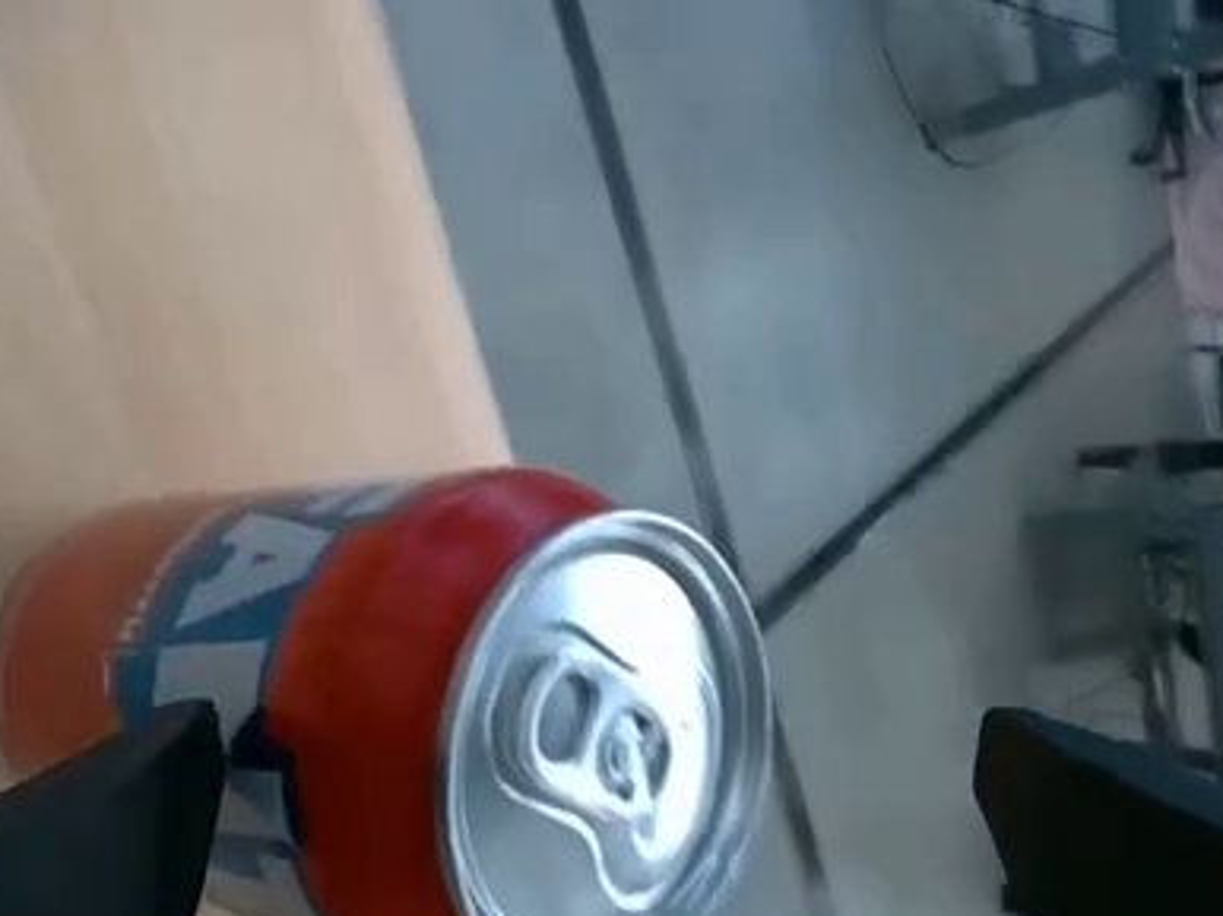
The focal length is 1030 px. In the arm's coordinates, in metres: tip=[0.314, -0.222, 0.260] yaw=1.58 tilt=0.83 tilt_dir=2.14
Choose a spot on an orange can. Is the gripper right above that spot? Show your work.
Orange can: at (416, 743)
Going straight down, the gripper lands at: (608, 739)
Gap right in the picture ≈ -0.023 m
Gap up in the picture ≈ 0.001 m
Picture right, in the arm's axes = (cos(yaw), sin(yaw)) = (cos(1.58), sin(1.58)) = (-0.009, 1.000)
Picture up, in the arm's axes = (-sin(yaw), cos(yaw)) = (-1.000, -0.009)
Move = gap right · picture right + gap up · picture up = -0.023 · (-0.009, 1.000) + 0.001 · (-1.000, -0.009) = (-0.001, -0.023) m
Target = tip + move = (0.314, -0.222) + (-0.001, -0.023) = (0.313, -0.245) m
Length of the move = √((-0.001)² + (-0.023)²) = 0.023 m
Lined up (within 0.02 m)? 0.023 ≥ 0.02, so no
